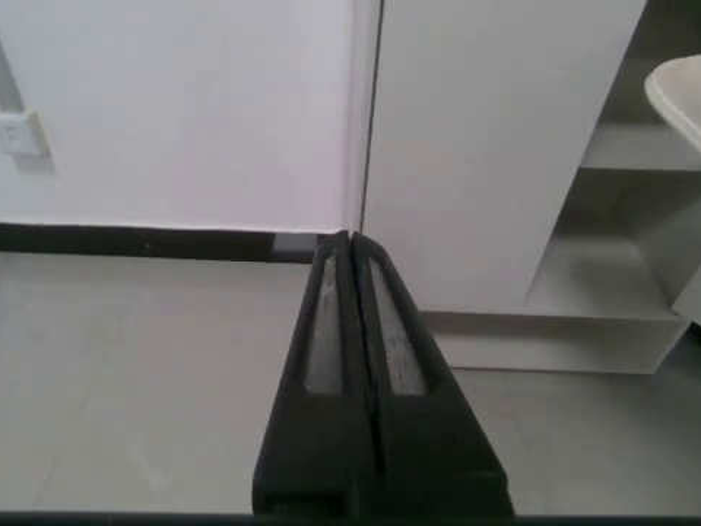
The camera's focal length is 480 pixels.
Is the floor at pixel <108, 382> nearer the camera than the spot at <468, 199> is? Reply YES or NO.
NO
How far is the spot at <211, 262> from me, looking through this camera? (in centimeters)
87.2 centimeters
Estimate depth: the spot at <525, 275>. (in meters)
0.631 meters
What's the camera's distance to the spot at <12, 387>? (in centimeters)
65.9 centimeters
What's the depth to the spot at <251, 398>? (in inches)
27.0 inches
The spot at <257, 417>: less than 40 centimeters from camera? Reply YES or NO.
NO
